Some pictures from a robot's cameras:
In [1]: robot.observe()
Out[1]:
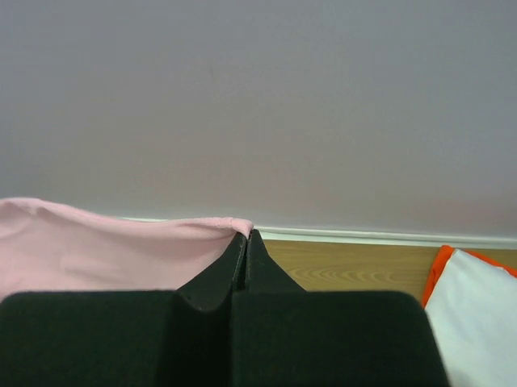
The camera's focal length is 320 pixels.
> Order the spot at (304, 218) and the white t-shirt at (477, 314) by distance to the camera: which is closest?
The white t-shirt at (477, 314)
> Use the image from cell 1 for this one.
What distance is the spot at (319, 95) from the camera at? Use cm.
36.9 cm
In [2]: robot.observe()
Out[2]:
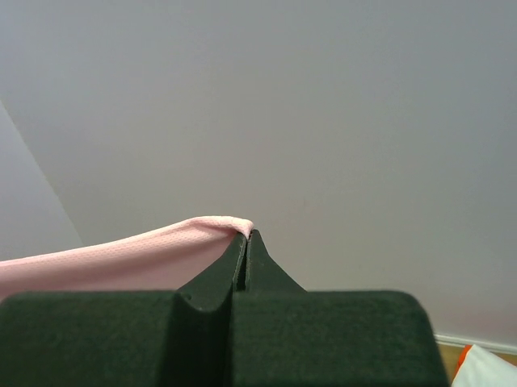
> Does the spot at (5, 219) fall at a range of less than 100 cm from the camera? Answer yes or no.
Yes
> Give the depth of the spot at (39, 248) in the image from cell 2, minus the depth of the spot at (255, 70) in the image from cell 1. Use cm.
44.1 cm
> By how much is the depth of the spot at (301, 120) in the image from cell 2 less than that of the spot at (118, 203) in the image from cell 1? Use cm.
9.2 cm
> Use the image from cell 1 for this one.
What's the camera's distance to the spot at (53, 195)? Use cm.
65.5 cm
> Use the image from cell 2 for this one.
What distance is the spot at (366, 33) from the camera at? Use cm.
45.2 cm
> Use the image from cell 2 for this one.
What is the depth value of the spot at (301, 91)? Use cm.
52.0 cm
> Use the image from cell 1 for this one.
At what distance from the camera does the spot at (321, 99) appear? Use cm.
37.4 cm
